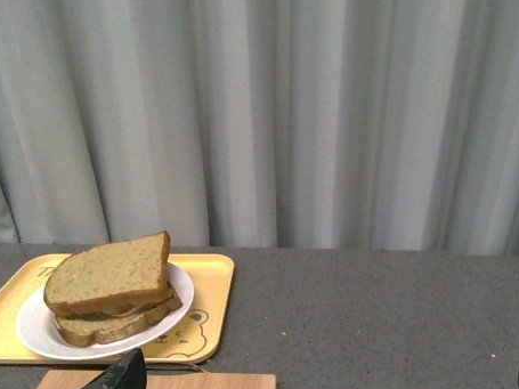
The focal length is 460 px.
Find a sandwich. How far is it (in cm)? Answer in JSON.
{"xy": [108, 292], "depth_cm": 49.0}
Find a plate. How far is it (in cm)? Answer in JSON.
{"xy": [38, 332], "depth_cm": 50.7}
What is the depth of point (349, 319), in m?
0.564
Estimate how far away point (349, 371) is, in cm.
48.7
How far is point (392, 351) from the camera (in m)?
0.513
